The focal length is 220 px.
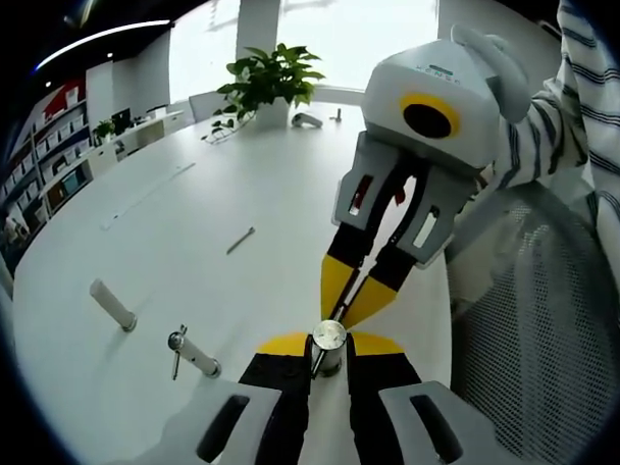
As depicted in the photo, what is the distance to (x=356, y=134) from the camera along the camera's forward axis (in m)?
0.724

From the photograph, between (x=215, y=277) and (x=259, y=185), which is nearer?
(x=215, y=277)

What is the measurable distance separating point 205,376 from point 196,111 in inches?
65.04

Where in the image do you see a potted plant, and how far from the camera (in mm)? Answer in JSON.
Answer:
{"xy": [271, 75], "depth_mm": 648}

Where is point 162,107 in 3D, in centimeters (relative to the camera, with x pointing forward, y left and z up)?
(249.5, 246.6, 205.7)

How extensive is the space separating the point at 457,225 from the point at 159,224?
1.525ft

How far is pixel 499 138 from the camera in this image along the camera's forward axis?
0.062 meters

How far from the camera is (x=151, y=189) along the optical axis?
1.301 ft

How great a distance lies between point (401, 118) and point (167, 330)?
25.1 cm

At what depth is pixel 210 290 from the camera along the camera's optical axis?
8.21 inches

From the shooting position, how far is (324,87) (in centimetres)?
200.8

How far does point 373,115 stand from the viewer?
0.095 metres

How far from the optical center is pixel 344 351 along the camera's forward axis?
0.532ft

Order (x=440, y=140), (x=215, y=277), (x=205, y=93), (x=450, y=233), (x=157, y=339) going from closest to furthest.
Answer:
(x=440, y=140) → (x=450, y=233) → (x=157, y=339) → (x=215, y=277) → (x=205, y=93)

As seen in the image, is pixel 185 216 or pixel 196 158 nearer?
pixel 185 216

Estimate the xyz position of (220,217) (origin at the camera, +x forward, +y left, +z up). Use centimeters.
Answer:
(30.7, 13.5, 2.3)

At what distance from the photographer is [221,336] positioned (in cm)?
17.0

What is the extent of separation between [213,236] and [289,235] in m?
0.105
